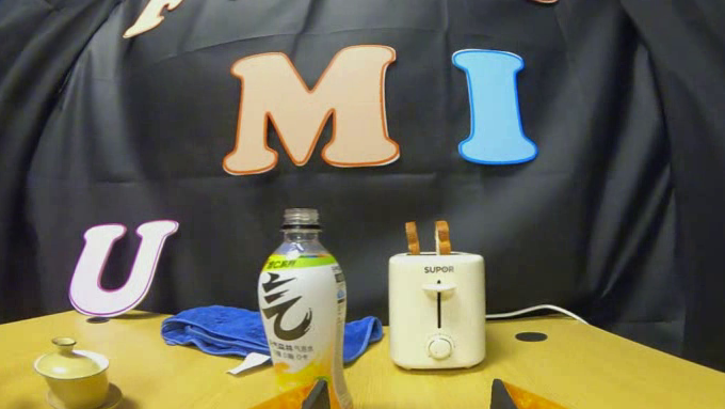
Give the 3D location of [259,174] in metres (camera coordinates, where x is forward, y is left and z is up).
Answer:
(0.747, 0.232, 0.079)

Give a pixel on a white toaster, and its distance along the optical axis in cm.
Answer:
(436, 311), 41.1 cm

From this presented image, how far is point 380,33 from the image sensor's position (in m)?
0.77

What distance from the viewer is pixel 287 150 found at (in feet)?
2.46

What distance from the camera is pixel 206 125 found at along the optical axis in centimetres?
77.5

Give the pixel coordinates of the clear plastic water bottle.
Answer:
[304,315]

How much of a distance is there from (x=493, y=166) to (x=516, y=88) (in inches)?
9.11

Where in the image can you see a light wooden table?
[692, 403]

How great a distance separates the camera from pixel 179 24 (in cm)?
84.9

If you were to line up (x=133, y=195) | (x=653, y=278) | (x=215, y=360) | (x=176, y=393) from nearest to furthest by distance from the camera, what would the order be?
(x=176, y=393) < (x=215, y=360) < (x=653, y=278) < (x=133, y=195)

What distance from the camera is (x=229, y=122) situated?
76.9cm

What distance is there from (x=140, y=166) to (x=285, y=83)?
458 mm

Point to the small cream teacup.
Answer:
[73,376]

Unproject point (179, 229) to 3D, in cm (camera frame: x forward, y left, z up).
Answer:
(75.5, 45.0, -5.4)

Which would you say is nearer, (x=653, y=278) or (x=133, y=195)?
(x=653, y=278)

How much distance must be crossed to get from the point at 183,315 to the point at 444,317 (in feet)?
1.46

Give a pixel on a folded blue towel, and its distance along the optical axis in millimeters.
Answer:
(223, 328), 516 millimeters

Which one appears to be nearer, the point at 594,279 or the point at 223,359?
the point at 223,359

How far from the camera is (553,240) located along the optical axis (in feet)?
2.05

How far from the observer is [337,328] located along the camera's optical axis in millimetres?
236

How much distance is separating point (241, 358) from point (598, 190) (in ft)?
2.58

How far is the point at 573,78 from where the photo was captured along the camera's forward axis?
0.67 metres
